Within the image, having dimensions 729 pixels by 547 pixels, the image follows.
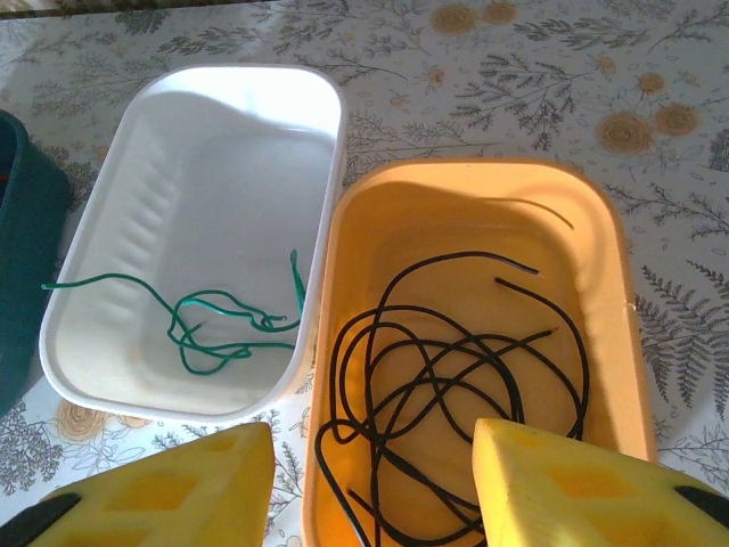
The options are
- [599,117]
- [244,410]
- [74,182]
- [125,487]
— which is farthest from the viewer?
[74,182]

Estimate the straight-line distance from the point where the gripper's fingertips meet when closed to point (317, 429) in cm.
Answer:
13.8

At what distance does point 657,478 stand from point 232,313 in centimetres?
24.7

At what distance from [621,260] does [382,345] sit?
14.9 centimetres

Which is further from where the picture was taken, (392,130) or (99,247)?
(392,130)

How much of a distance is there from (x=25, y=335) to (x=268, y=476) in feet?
1.038

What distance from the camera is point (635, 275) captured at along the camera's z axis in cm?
29.8

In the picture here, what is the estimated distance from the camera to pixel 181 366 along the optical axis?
30.8 cm

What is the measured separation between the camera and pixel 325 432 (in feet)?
0.757

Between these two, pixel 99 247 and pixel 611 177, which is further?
pixel 611 177

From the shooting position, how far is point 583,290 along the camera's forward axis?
0.276m

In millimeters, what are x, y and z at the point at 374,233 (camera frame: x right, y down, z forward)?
(4, -28, 308)

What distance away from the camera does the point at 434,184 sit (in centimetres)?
28.6

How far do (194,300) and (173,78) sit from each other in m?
0.163

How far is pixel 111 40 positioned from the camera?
1.443ft

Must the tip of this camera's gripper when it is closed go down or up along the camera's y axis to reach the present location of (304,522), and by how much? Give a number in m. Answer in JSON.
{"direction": "down", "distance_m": 0.082}

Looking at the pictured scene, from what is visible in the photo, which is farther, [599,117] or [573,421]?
[599,117]

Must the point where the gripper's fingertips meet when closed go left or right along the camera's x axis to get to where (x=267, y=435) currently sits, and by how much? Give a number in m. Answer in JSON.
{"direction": "left", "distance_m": 0.021}

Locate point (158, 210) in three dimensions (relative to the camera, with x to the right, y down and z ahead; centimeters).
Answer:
(-16.3, -4.9, 34.5)

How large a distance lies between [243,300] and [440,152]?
0.619 ft

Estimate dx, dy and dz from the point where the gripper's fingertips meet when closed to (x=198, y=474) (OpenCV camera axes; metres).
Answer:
(-0.028, -0.004, -0.024)

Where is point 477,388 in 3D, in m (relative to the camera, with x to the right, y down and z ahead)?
(0.069, 0.072, 0.279)

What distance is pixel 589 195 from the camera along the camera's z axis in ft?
0.837

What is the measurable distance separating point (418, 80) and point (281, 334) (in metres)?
0.241

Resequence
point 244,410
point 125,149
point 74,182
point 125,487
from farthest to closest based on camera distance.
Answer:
point 74,182 > point 125,149 > point 244,410 > point 125,487

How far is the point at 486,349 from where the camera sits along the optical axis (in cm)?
28.3

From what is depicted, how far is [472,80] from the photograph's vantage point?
37.2cm
